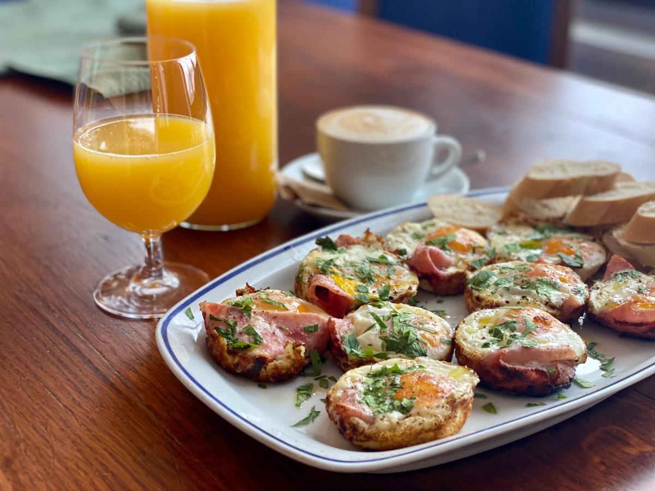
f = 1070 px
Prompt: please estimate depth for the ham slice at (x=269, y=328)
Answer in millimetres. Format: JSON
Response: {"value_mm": 551}

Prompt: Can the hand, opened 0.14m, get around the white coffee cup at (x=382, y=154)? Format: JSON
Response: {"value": true}

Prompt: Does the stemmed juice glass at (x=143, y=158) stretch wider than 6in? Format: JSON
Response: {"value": false}

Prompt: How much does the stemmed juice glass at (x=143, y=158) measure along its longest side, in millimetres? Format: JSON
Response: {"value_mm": 159}

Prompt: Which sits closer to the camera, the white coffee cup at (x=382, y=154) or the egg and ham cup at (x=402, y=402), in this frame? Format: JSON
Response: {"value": "egg and ham cup"}

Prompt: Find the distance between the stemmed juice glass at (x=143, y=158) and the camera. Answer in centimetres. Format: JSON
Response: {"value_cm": 59.5}

